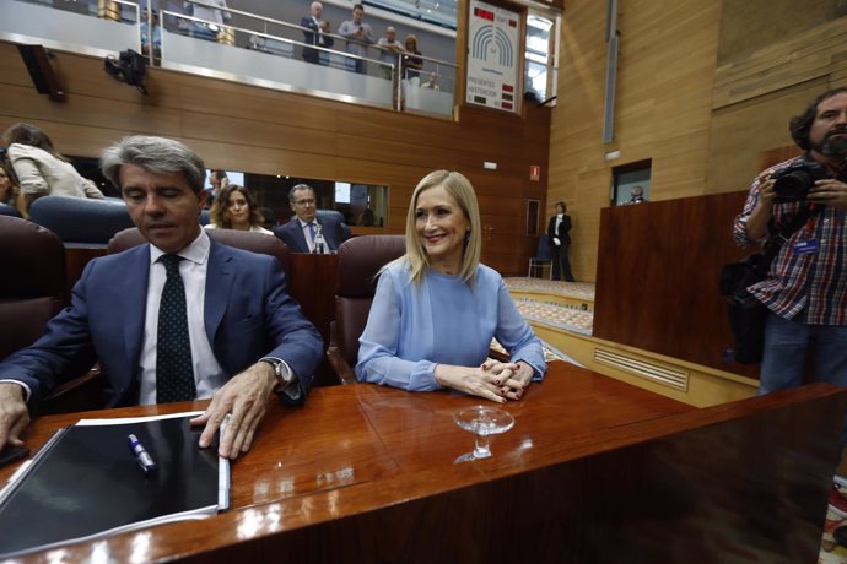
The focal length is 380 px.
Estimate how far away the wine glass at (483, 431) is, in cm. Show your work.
Edges: (453, 422), (515, 422)
Actual size across the line of sight ≈ 12.3 cm
Apparent size = 515 - 453 = 62 px
Distance = focal length * actual size / apparent size = 380 * 12.3 / 62 = 75.4 cm
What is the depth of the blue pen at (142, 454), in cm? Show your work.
Edges: (129, 434), (152, 473)
Actual size across the line of sight ≈ 7.2 cm
Apparent size = sqrt((152 - 129)^2 + (473 - 434)^2) = 45 px
Distance = focal length * actual size / apparent size = 380 * 7.2 / 45 = 60.8 cm
